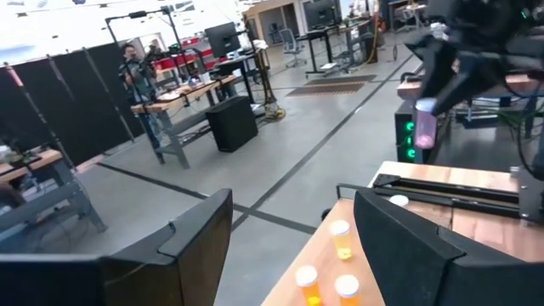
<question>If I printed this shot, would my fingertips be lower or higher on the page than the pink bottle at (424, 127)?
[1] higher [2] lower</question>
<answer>[2]</answer>
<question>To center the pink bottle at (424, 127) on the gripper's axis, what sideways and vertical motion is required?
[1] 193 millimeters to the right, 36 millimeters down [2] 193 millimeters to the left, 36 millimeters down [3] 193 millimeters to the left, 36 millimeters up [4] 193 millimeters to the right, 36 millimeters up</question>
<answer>[1]</answer>
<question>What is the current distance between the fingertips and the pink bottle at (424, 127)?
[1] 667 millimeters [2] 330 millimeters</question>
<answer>[2]</answer>
